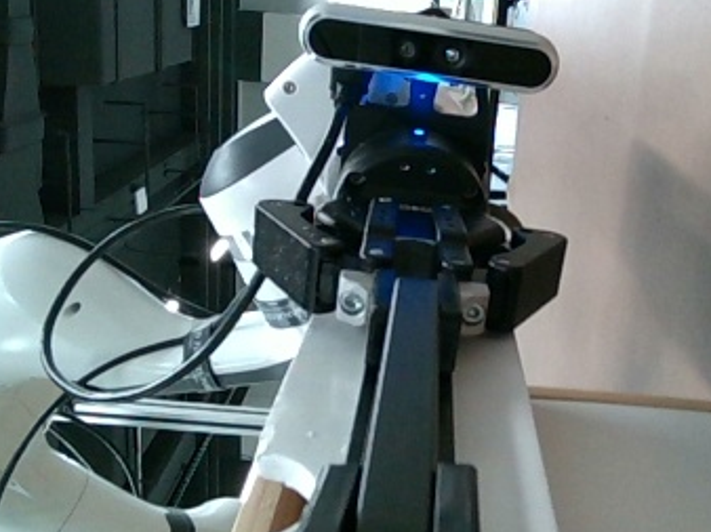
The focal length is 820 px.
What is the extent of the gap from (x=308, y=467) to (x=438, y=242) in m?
0.098

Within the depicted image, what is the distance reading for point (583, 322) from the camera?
0.707 meters

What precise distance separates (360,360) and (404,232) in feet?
0.173

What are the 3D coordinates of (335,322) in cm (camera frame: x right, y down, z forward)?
(-0.6, 1.9, 28.0)

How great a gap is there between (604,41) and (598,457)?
1.568ft

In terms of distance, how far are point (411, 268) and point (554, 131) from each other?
2.348ft

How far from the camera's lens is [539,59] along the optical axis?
0.306m

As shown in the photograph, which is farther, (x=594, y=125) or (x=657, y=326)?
(x=594, y=125)

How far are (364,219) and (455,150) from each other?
4.9 centimetres

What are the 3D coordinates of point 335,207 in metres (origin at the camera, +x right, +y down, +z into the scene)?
(-0.007, -0.023, 0.312)

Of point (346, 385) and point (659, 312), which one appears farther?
point (659, 312)

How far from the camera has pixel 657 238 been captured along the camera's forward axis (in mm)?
503

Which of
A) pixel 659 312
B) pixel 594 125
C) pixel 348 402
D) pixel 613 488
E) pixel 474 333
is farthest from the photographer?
pixel 594 125

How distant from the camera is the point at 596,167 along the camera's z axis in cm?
69.4

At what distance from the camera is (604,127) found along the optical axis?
66.6 centimetres

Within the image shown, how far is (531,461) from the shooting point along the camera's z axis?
7.80 inches

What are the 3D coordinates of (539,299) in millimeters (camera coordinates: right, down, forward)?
(69, 13, 301)

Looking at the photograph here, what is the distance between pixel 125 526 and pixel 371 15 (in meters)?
0.648

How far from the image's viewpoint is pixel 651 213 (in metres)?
0.522

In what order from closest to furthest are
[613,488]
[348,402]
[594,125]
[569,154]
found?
[348,402] → [613,488] → [594,125] → [569,154]

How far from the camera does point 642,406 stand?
0.353m

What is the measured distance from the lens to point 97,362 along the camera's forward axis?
1.926 ft

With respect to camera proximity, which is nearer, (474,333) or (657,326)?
(474,333)
